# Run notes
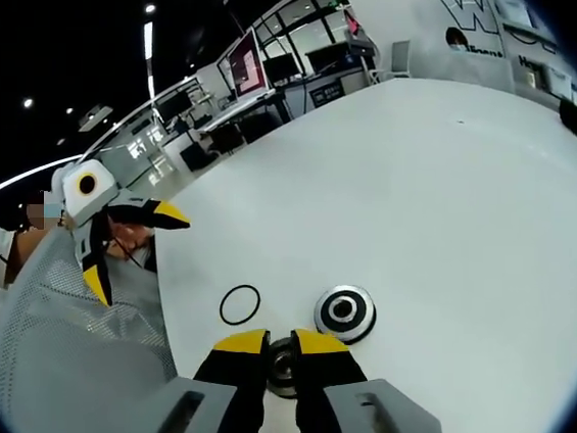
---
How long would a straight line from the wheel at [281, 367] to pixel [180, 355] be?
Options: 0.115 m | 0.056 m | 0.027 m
0.115 m
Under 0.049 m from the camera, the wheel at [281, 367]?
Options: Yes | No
No
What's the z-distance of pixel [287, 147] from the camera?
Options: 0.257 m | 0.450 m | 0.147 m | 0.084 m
0.450 m
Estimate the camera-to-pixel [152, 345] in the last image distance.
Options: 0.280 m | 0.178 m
0.178 m
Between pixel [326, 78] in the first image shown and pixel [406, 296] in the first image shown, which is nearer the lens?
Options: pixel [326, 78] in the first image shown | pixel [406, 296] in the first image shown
pixel [406, 296] in the first image shown
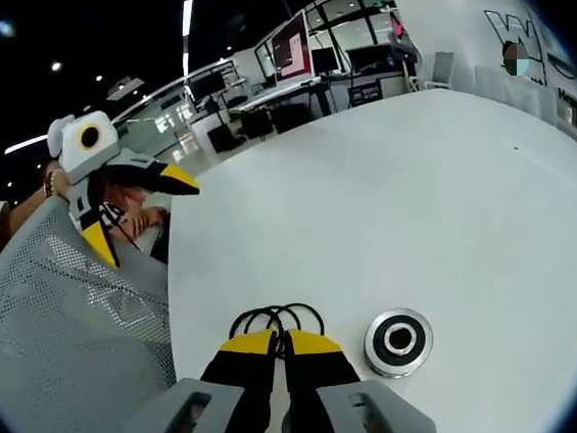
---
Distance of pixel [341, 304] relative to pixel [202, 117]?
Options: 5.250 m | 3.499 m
3.499 m
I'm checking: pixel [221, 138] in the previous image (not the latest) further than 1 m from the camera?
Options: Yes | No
Yes
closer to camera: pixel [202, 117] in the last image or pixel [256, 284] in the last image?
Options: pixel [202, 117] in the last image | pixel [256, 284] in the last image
pixel [256, 284] in the last image
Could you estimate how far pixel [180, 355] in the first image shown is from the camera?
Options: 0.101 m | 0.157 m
0.157 m
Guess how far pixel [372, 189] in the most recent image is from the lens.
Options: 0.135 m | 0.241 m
0.241 m
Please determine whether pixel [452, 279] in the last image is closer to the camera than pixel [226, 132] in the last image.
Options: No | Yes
Yes
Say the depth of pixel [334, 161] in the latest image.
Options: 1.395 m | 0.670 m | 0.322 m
0.322 m
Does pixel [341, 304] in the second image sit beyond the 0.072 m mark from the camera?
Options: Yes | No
Yes
